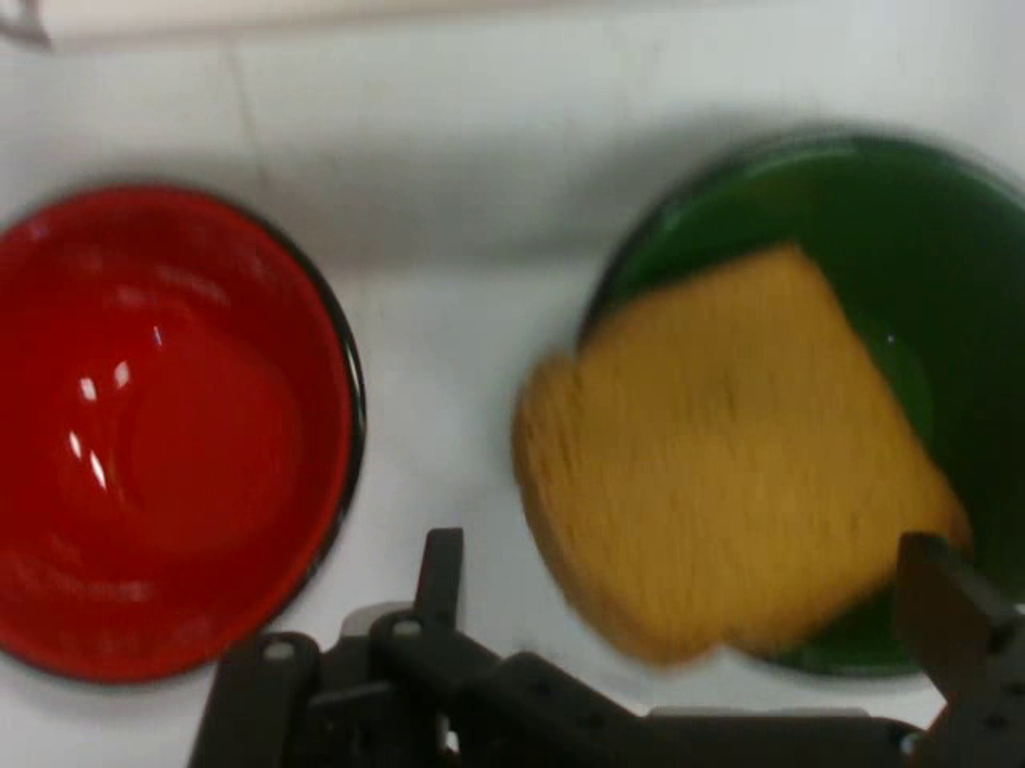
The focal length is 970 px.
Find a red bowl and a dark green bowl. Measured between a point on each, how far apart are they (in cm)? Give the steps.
Red bowl: pixel (183, 388), depth: about 36.4 cm
Dark green bowl: pixel (913, 231), depth: about 30.3 cm
Offset across the image: about 25.2 cm
Depth offset = 36.4 - 30.3 = 6.1 cm
Total distance = sqrt(offset across the image^2 + depth offset^2) = sqrt(25.2^2 + 6.1^2) = 25.9 cm
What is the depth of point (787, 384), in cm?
29.6
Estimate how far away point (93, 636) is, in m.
0.320
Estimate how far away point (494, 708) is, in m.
0.108
